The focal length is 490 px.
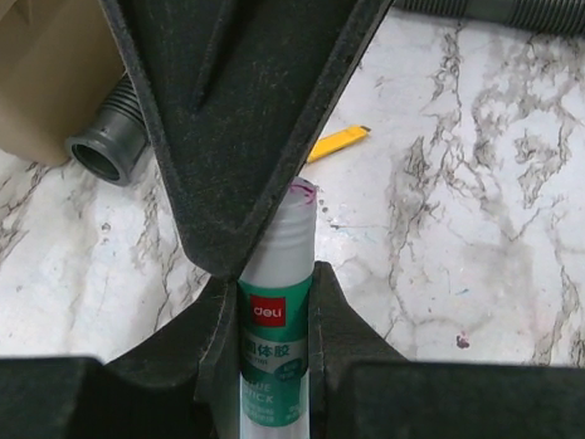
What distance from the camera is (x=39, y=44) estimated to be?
1.085ft

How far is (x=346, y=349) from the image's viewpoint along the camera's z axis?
0.083 meters

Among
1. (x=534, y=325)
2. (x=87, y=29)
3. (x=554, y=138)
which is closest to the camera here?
(x=534, y=325)

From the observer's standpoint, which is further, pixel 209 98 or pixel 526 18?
pixel 526 18

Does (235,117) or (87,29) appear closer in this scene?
(235,117)

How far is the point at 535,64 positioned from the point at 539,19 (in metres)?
0.040

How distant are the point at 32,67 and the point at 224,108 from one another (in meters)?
0.297

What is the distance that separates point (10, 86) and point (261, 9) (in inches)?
11.55

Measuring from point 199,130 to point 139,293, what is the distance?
28.8 centimetres

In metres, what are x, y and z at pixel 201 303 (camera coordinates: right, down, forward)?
(-0.020, 0.018, 0.108)

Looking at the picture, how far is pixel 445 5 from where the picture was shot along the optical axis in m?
0.451

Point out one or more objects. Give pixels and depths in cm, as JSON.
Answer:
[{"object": "green-and-white glue stick", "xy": [273, 371], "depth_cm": 12.5}]

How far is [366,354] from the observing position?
0.266 ft

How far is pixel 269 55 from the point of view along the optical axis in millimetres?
91

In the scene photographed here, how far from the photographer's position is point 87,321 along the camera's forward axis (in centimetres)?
35.4

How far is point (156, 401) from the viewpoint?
0.045 metres

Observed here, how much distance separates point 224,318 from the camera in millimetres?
100

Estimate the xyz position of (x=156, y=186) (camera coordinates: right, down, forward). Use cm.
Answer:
(-11.0, -2.6, 40.0)
